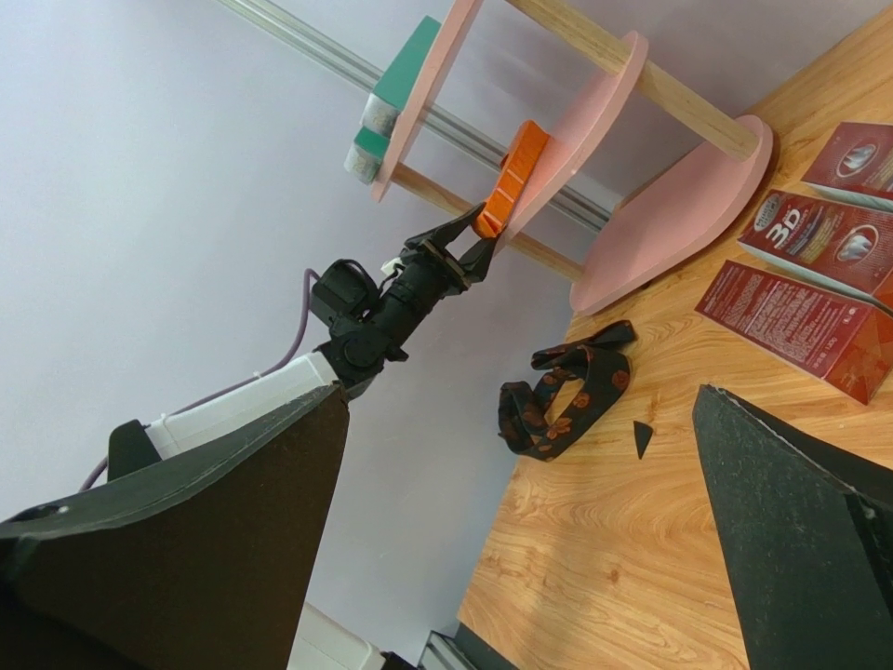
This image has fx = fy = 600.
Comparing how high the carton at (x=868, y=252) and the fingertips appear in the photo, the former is higher.
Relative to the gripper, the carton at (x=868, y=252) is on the right.
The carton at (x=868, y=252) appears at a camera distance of 39.8 cm.
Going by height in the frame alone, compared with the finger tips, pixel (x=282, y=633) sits lower.
